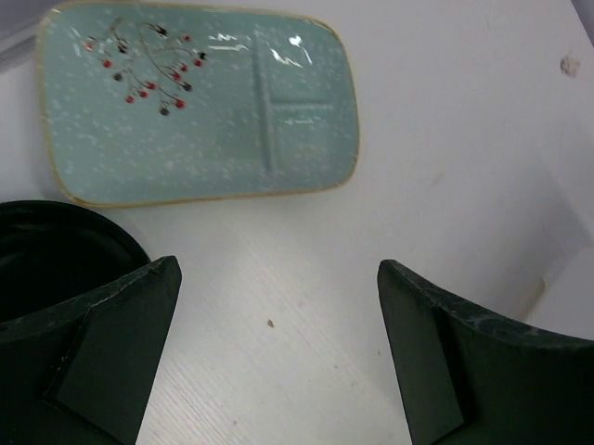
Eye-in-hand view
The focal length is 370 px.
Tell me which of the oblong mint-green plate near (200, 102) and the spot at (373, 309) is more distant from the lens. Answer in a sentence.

The spot at (373, 309) is more distant.

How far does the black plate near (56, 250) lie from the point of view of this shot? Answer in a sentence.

I'd say 23.6 cm.

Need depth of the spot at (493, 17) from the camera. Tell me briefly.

37.3 cm.

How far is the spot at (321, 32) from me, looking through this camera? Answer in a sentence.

The spot at (321, 32) sits about 29.2 cm away.

